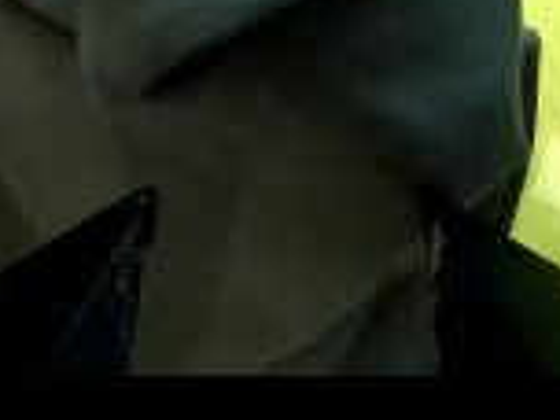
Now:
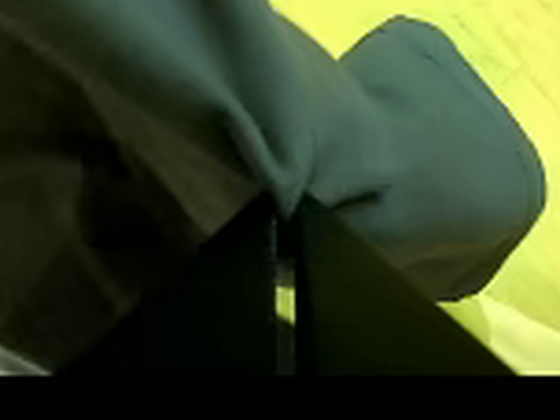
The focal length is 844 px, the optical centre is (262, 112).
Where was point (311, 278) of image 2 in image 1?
on the gripper
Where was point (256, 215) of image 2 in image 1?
on the gripper
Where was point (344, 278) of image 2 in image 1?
on the gripper
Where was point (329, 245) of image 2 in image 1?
on the gripper
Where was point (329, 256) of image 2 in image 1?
on the gripper
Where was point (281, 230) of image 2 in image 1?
on the gripper
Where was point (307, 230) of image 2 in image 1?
on the gripper
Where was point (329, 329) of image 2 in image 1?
on the gripper
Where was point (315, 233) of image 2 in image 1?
on the gripper
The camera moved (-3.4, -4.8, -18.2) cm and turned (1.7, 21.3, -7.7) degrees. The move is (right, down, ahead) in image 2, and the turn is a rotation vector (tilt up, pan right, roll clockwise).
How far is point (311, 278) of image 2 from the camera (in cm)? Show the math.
In image 1: it moves with the camera, so can't triangulate
Depth by eye ≈ 12.6 cm
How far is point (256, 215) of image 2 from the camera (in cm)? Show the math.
In image 1: it moves with the camera, so can't triangulate
Depth by eye ≈ 14.9 cm
